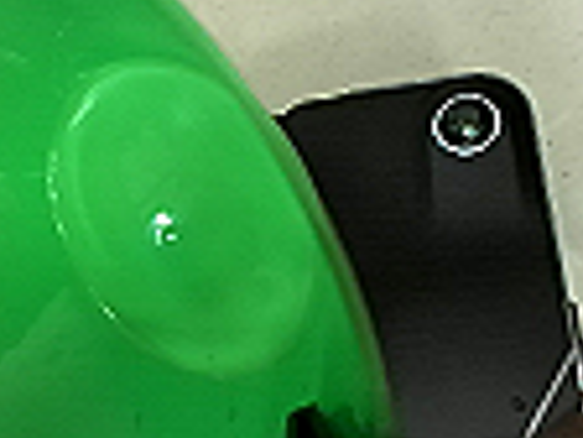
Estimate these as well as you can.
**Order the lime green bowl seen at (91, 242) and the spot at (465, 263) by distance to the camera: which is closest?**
Closer: the lime green bowl seen at (91, 242)

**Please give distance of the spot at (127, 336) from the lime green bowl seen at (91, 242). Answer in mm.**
Best guess: 41 mm.

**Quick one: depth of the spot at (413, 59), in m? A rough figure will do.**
It's roughly 0.74 m from the lens.

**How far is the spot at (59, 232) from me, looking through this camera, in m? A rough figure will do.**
I'd estimate 0.19 m.

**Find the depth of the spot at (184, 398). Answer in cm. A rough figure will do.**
That's 18 cm.

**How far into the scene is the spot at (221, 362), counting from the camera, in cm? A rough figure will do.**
It's about 18 cm away.

